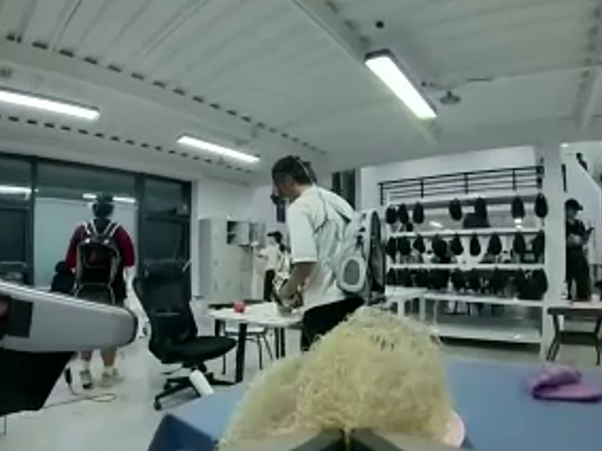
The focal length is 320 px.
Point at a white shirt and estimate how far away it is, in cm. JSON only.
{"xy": [318, 220], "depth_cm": 144.7}
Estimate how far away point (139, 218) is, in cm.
437.2
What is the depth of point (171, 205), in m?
4.713
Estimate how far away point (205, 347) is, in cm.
214.6
